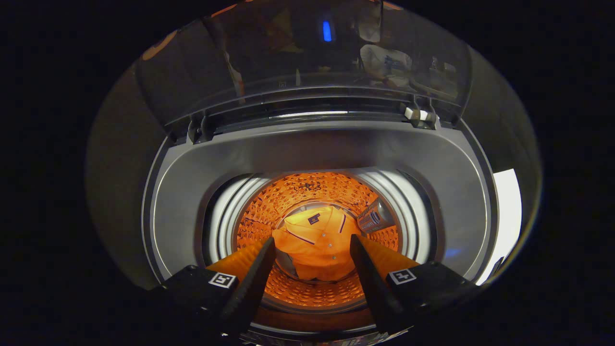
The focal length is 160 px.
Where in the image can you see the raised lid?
(307, 53)

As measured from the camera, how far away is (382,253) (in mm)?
103

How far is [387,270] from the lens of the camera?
7.5 cm

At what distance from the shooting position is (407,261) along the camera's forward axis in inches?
3.14

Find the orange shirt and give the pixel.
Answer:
(318, 240)

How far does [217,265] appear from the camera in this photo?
7.9 cm

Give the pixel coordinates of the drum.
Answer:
(259, 216)
